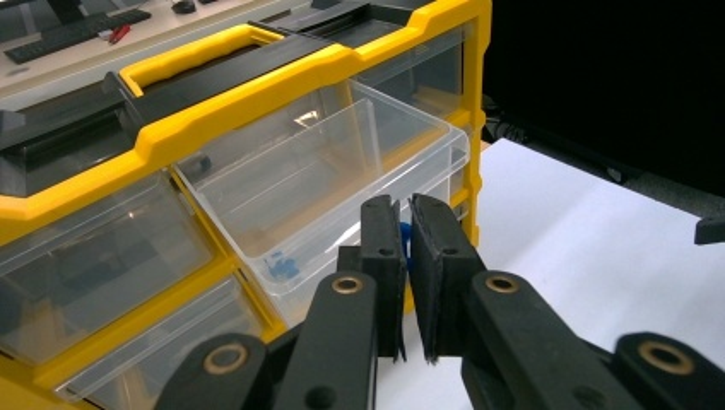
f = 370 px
Camera distance of pixel 55,356? (Unit: cm) Digits only.
21.2
What depth would a depth sensor at the camera report for pixel 383,392? (Unit: cm) Digits only.
37.5
Need the farther of pixel 467,347 and pixel 130,60 from the camera.
pixel 130,60
How far apart are pixel 55,356 and pixel 334,356 in real space, point to point? (Unit: cm) Digits only.
24.2
Is pixel 334,356 farther from the camera than pixel 98,45, or is it the other way around?
pixel 98,45
In this picture, how far from the camera is pixel 182,310? (Unit: cm) Digits only.
24.3
Please estimate how far pixel 98,45 lies from pixel 130,60. (Unit: cm) Digits only.
18.8
How far are pixel 383,392 and pixel 467,347 from each other? (Unit: cm) Digits only.
33.7
